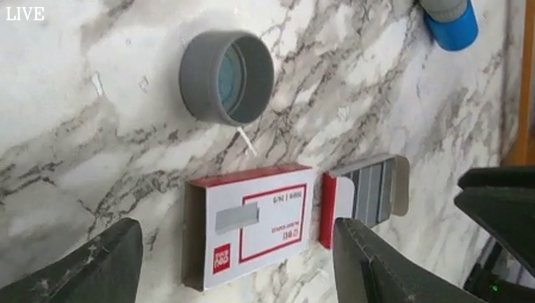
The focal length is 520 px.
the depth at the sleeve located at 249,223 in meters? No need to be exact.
approx. 0.20 meters
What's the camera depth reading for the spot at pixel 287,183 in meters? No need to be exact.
approx. 0.22 meters
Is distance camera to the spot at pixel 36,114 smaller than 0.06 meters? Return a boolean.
false
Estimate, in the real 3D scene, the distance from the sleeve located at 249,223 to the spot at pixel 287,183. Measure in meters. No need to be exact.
approx. 0.03 meters
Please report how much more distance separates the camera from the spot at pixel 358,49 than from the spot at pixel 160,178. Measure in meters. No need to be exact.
approx. 0.10 meters
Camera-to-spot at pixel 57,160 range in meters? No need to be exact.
approx. 0.14 meters
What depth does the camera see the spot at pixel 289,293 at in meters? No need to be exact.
approx. 0.25 meters
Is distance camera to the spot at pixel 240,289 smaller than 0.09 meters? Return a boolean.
false
